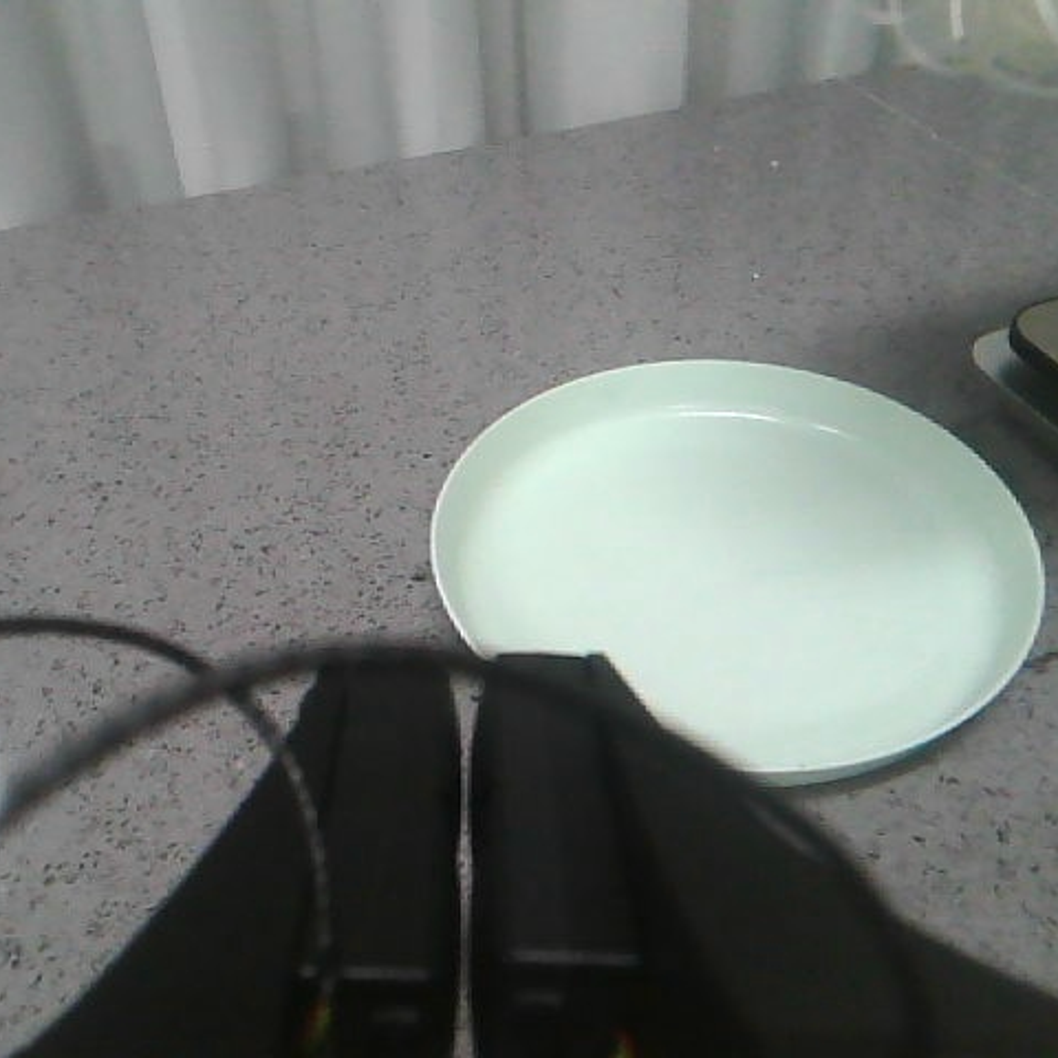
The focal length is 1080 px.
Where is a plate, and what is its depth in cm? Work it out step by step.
Pixel: (807, 574)
Endpoints: (482, 437), (1014, 671)
Size in the image = √((1014 − 482)² + (671 − 437)²) = 581 px
Actual size ≈ 18.1 cm
Distance = focal length × actual size / size in the image = 1080 × 18.1 / 581 = 33.6 cm
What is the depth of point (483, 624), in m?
0.330
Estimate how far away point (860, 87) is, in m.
0.662
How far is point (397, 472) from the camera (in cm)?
40.3
